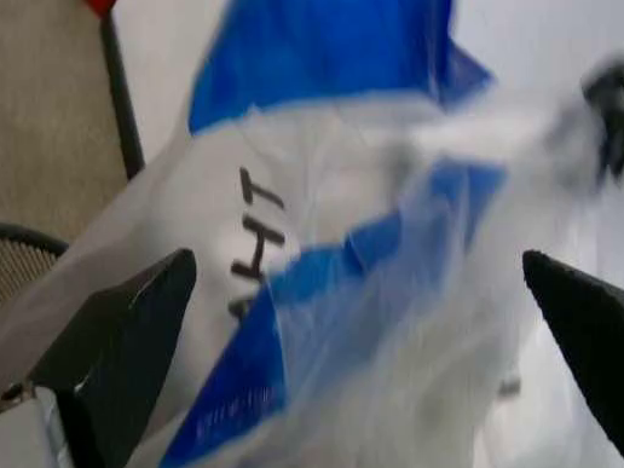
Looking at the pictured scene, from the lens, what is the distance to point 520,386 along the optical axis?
0.248 m

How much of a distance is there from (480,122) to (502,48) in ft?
0.182

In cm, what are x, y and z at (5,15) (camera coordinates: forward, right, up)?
(69.8, -53.9, 28.8)

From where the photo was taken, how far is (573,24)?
0.323 metres

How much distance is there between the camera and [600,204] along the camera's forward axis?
270 mm

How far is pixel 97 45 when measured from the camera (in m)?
0.844

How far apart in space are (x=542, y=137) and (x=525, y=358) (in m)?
0.148

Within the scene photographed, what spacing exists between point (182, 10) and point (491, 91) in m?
0.564

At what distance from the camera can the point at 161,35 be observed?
736mm

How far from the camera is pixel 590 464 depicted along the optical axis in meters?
0.277

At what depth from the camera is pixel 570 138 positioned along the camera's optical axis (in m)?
0.296

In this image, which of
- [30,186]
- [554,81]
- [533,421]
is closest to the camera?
[533,421]

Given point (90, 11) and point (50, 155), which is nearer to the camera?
point (50, 155)

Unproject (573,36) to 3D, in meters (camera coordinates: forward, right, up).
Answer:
(0.322, 0.215, 0.122)

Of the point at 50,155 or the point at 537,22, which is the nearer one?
the point at 537,22

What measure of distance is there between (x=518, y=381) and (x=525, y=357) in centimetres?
1.4

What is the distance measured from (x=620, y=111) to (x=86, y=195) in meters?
0.698

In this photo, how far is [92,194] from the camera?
65.7 cm

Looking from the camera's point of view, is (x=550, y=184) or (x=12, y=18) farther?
(x=12, y=18)

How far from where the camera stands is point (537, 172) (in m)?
0.299

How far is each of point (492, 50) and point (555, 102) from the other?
0.068 m

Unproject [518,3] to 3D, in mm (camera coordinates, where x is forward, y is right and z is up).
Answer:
(353, 185, 155)

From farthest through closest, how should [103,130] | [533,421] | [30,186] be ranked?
[103,130] > [30,186] > [533,421]
